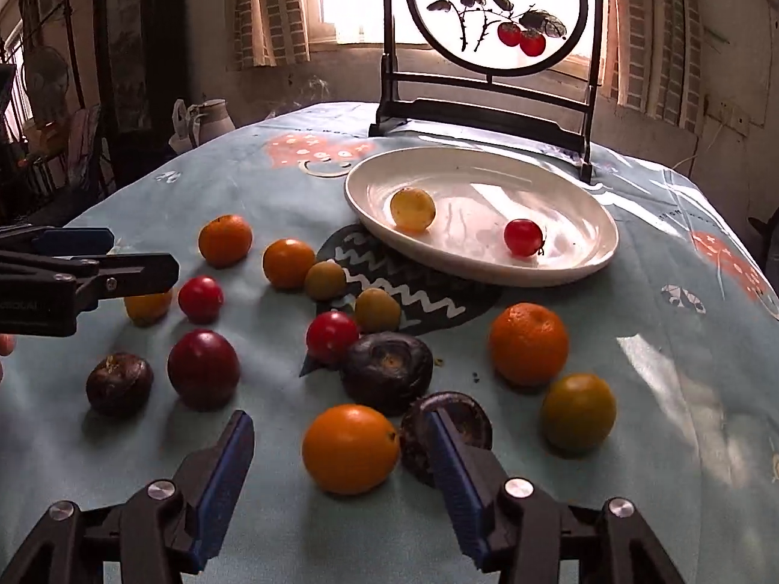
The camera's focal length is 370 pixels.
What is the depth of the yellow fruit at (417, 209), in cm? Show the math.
Real size ≈ 3.6 cm
Endpoints: (391, 218), (434, 204)
Apparent size = sqrt((434 - 391)^2 + (218 - 204)^2) = 45 px
Depth = focal length * real size / apparent size = 370 * 3.6 / 45 = 29.6 cm
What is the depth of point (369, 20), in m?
0.928
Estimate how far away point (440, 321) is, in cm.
23.1
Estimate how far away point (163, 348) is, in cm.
22.1
